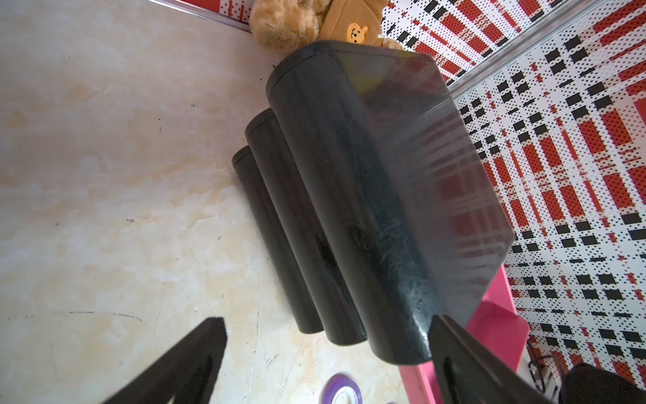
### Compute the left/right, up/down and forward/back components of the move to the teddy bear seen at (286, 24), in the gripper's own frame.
4.6 centimetres to the left / 14.3 centimetres up / 28.0 centimetres forward

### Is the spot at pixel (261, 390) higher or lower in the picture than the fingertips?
lower

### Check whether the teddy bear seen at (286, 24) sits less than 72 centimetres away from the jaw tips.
yes

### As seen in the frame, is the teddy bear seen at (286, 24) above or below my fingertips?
above

